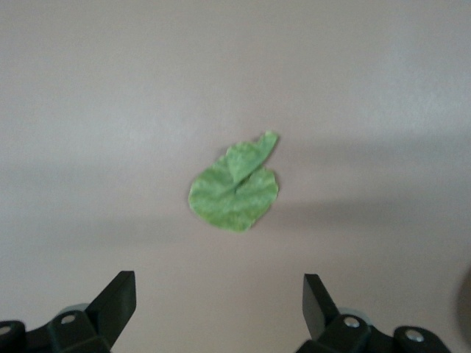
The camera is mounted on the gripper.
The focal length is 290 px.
### How far must the arm move sideways so the gripper is aligned with the wrinkled green lettuce near (236, 190), in cm?
right: 0.8 centimeters

### gripper pushed 50 centimeters where it points... still short of the wrinkled green lettuce near (236, 190)?
no

### How big a vertical shift, in the tool frame, aims the gripper at the wrinkled green lettuce near (236, 190), in cm?
up: 2.9 centimeters

